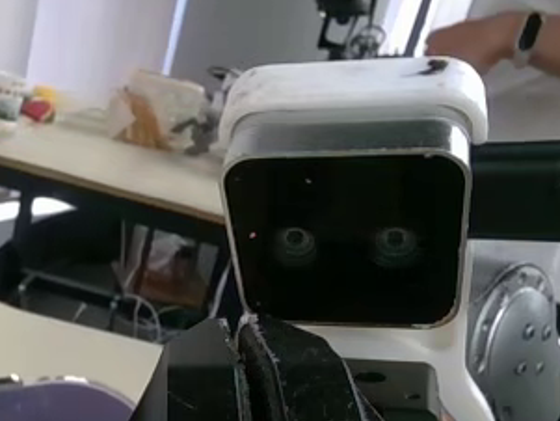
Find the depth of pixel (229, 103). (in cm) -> Roughly 13.4 cm.
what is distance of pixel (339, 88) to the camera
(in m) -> Roughly 0.130 m.
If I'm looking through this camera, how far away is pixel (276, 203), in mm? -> Roughly 127 mm.
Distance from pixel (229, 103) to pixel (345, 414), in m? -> Roughly 0.077 m.
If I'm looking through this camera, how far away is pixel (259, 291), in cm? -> Roughly 13.7 cm.
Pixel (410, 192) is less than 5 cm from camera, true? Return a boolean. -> False
